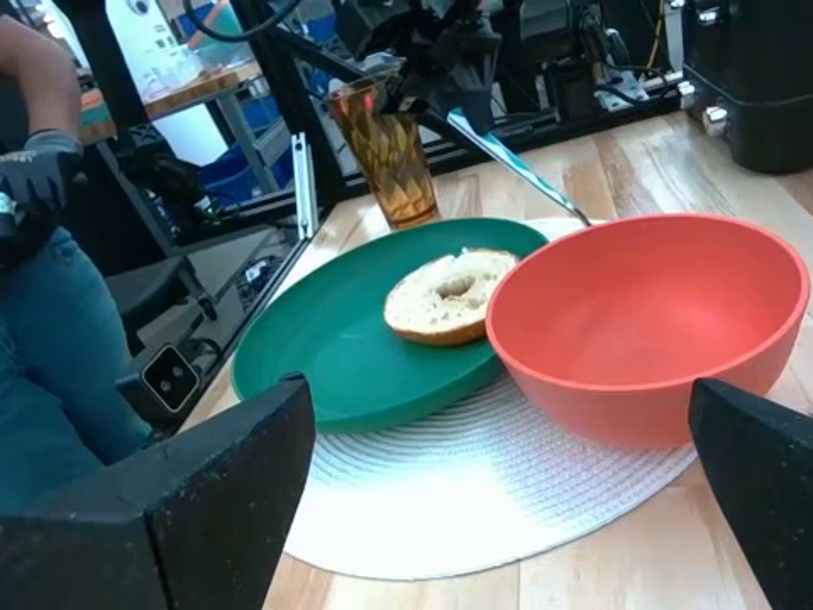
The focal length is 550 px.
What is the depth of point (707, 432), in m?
0.100
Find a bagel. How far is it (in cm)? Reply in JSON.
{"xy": [436, 304], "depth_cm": 40.5}
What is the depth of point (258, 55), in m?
0.703
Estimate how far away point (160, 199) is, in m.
0.836
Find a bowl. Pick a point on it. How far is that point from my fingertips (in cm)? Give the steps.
Where the fingertips would meet: pixel (506, 403), depth ≈ 10.9 cm
Bowl: pixel (654, 304), depth ≈ 33.1 cm
Forward = object depth - fingertip depth = 33.1 - 10.9 = 22.2 cm
Right of the fingertips ≈ 11.1 cm
Down from the fingertips ≈ -2.2 cm
Total distance = sqrt(forward^2 + right^2 + down^2) = sqrt(22.2^2 + 11.1^2 + (-2.2)^2) = 24.9 cm
